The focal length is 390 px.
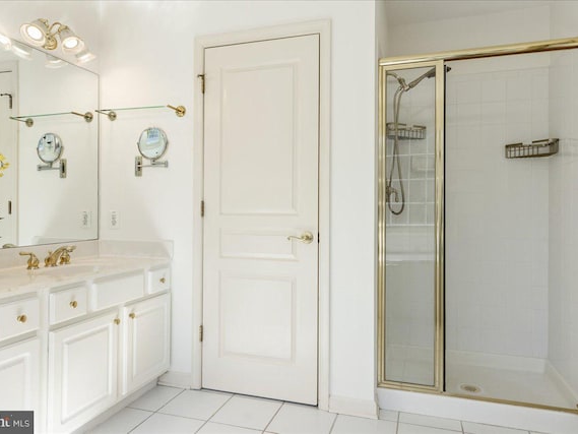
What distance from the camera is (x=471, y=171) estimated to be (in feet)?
9.78

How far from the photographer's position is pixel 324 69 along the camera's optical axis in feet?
7.30

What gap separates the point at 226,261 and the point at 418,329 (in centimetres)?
123

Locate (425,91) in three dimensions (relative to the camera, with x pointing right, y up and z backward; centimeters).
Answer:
(80, 73, -230)

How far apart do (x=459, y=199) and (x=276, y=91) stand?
5.45ft

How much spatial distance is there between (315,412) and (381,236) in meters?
1.05

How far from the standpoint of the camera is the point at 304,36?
2266mm

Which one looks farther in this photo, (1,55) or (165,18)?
(165,18)

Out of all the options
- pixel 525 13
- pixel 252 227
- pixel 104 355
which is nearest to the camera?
pixel 104 355

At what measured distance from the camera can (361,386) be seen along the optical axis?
2171 mm

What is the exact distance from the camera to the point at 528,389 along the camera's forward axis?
247 cm

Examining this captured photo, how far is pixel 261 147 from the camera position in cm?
235

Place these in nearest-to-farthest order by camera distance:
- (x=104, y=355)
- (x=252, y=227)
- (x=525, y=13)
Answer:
1. (x=104, y=355)
2. (x=252, y=227)
3. (x=525, y=13)

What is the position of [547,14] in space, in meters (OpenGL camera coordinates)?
(1.88, 1.47, -2.86)

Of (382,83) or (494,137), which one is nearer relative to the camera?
(382,83)

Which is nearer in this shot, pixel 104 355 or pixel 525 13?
pixel 104 355

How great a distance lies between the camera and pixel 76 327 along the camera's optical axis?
72.3 inches

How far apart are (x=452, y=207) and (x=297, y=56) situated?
5.45ft

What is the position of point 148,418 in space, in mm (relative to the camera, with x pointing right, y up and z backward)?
(-757, -1086, -2118)

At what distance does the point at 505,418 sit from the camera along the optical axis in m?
2.09

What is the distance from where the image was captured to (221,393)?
2416 mm

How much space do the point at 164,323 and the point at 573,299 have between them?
2.49 metres
